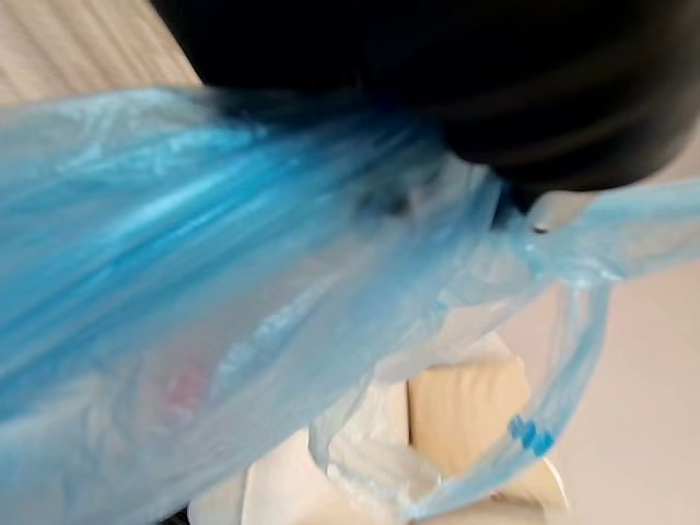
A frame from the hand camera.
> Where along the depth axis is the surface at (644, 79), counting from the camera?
0.110 metres
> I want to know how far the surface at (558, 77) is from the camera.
0.116 metres
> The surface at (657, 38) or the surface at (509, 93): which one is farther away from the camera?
The surface at (509, 93)
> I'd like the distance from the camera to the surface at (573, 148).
0.138 metres
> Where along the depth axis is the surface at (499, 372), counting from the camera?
0.892 metres
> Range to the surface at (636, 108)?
0.118 metres
